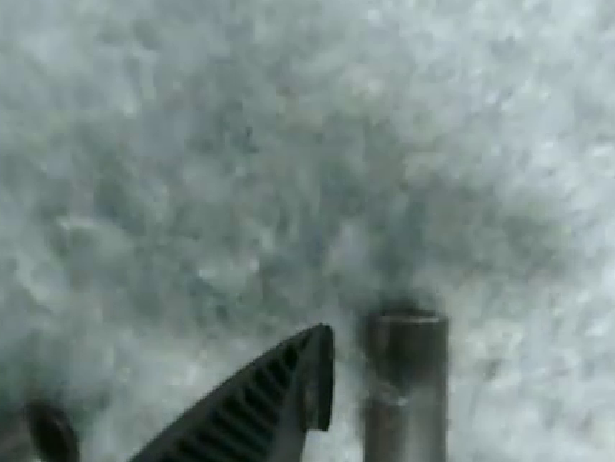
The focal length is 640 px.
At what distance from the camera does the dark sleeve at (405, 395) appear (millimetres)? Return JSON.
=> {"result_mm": 129}
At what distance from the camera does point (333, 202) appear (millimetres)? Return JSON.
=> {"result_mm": 146}
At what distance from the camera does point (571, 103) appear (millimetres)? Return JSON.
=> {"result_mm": 147}
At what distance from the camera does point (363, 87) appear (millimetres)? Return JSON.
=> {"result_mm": 149}
